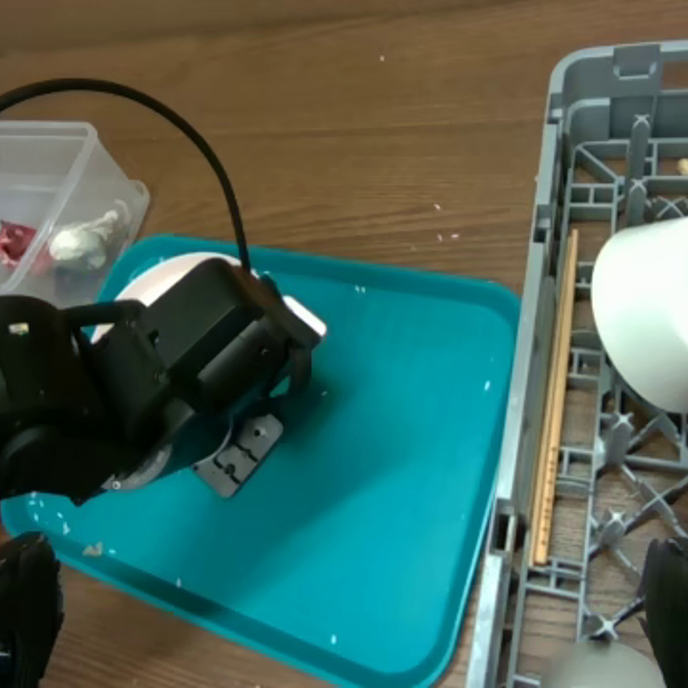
[request] gripper pushed 20 cm where it points... still short of the teal tray @ (316, 566)? (yes/no)
[reply] Yes.
[request] tool tip to the white bowl @ (687, 285), distance please
I need it in centimetres. A rough figure will do. Use a full sentence.
[reply] Distance from the claw tips to the white bowl @ (687, 285) is estimated at 30 cm.
[request] What direction, left or right, puts the gripper in line with the teal tray @ (316, 566)? Use a full sentence.
[reply] To grasp the teal tray @ (316, 566), the jaws have to slide left.
